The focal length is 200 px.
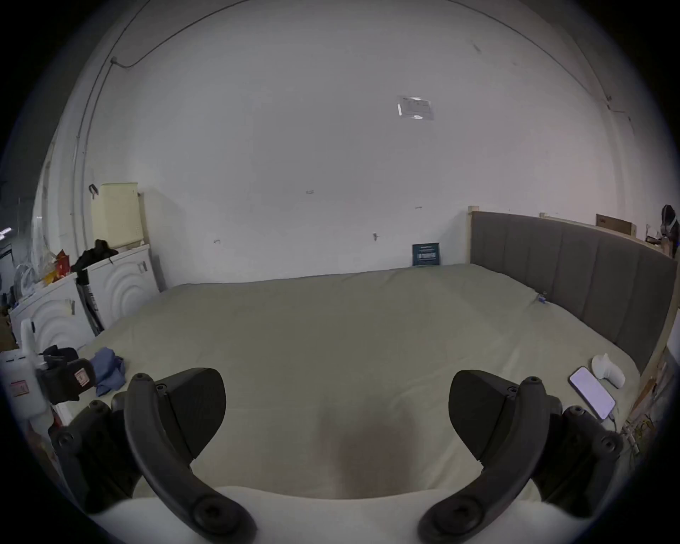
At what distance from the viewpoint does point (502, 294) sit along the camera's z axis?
581 millimetres

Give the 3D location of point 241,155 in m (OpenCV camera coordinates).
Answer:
(-0.590, -0.698, 0.975)

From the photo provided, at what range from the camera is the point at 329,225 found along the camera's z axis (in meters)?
1.105

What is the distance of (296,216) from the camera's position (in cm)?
109.0

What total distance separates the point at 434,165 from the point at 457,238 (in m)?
0.468

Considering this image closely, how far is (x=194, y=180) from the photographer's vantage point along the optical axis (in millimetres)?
1005

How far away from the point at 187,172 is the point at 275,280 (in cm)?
97.5

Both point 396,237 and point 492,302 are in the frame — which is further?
point 396,237

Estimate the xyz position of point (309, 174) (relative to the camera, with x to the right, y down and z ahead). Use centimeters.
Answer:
(-16.8, -54.0, 102.2)

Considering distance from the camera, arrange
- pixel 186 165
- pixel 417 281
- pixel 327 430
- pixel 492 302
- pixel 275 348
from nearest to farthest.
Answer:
1. pixel 327 430
2. pixel 275 348
3. pixel 492 302
4. pixel 417 281
5. pixel 186 165

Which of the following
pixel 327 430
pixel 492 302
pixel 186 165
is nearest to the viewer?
pixel 327 430

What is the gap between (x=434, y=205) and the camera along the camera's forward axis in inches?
42.00

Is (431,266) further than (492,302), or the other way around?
(431,266)

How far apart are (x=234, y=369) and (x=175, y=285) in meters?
1.308

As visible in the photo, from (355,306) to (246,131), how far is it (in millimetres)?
1168

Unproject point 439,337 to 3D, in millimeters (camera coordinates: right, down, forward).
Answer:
(261, 171, 469)

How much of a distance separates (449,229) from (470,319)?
2.535 ft

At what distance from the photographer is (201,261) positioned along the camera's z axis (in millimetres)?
1164

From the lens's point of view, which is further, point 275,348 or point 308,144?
point 308,144

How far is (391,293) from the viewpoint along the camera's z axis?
77.2cm

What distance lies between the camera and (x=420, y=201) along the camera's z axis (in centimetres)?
106.2

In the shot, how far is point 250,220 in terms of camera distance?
43.07 inches

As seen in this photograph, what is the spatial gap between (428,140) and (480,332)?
1.078 meters
